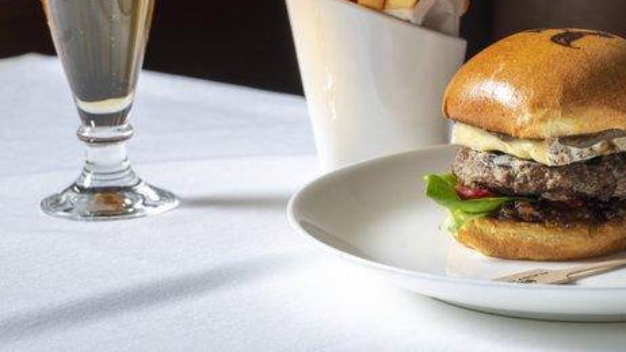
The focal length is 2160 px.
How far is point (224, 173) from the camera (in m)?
1.207
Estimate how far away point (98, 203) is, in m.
1.132
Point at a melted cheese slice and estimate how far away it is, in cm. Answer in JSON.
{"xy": [565, 145], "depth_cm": 102.2}
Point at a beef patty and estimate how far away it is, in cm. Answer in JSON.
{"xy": [557, 178], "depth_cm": 102.9}
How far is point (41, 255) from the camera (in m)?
1.068
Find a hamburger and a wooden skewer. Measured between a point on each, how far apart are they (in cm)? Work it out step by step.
Hamburger: at (553, 145), depth ~ 101.9 cm
Wooden skewer: at (604, 264), depth ~ 99.7 cm
Gap in the image plane ~ 5.9 cm
Depth gap = 101.9 - 99.7 = 2.2 cm
Straight-line distance = sqrt(gap in the image plane**2 + depth gap**2) = sqrt(5.9**2 + 2.2**2) = 6.3 cm
